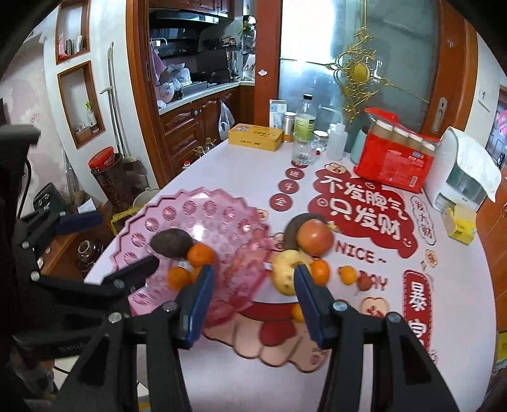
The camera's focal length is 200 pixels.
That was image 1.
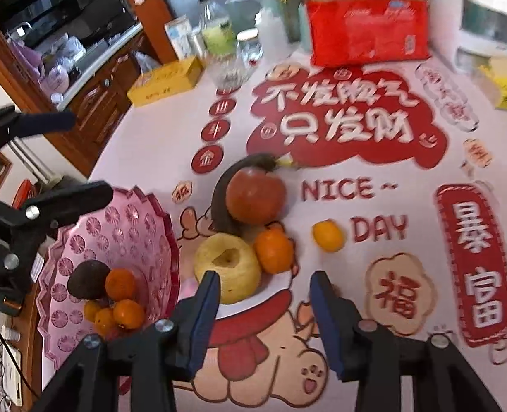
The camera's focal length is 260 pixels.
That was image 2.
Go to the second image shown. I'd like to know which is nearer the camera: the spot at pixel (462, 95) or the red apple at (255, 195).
the red apple at (255, 195)

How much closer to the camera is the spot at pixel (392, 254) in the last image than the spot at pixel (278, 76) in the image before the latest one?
35.3 centimetres

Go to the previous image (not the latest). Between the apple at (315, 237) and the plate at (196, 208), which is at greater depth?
the plate

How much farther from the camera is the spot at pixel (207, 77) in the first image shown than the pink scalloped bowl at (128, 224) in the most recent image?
125.3 centimetres

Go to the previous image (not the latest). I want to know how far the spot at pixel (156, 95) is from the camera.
101.7 centimetres

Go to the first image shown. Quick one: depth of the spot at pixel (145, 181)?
134.6 centimetres

